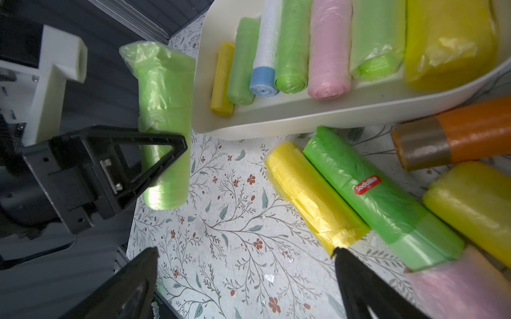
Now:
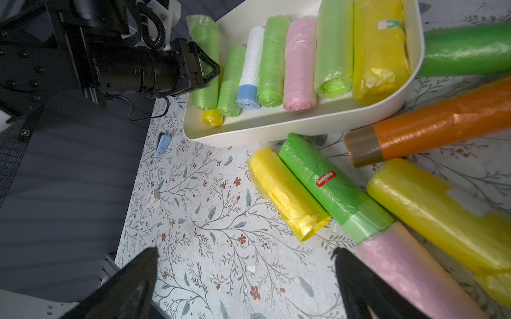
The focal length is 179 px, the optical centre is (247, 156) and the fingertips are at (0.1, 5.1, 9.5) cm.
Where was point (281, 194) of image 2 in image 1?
[308, 201]
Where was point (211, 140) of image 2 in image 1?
[221, 133]
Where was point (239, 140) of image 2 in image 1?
[253, 132]
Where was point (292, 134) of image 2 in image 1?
[321, 127]
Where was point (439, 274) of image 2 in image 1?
out of view
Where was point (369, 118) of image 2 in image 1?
[433, 107]
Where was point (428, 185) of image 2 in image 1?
out of view
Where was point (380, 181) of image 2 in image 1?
[449, 193]
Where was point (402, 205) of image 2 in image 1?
[485, 228]
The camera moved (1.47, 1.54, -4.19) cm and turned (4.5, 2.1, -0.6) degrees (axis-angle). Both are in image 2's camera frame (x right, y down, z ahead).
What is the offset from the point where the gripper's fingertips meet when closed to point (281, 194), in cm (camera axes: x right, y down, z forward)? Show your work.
In image 1: (308, 201)
Lens distortion: small
With the camera's turn undone = (308, 201) rotated by (-4.5, -2.1, 0.6) degrees = (302, 216)
Shift in y = 216 - 194 = 22 px
Pixels from centre = 216 - 156 = 60 px
Depth = (focal length · move down - pixels from centre · move ahead) / shift = (179 · 1.54 - 60 · (-4.19)) / 22 = (275.66 - (-251.4)) / 22 = 527.06 / 22 = 24.0 cm
Right of the camera ≈ 4.6 cm
Down from the camera ≈ 4.8 cm
From the fingertips = (right, down, depth) - fingertips = (4.6, 4.8, 24.0) - (0.1, 5.1, 9.5) = (4.5, -0.3, 14.5) cm
Between the fingers? no
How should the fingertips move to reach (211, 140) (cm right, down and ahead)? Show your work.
In image 1: (221, 133)
Lens distortion: small
With the camera's turn undone = (221, 133) rotated by (-4.5, -2.1, 0.6) degrees = (215, 147)
Shift in y = 147 - 140 = 7 px, too small to triangulate
Estimated depth ≈ 33.2 cm
Right of the camera ≈ -6.7 cm
Down from the camera ≈ -2.8 cm
From the fingertips = (right, down, depth) - fingertips = (-6.7, -2.8, 33.2) - (0.1, 5.1, 9.5) = (-6.8, -7.9, 23.7) cm
Between the fingers? no
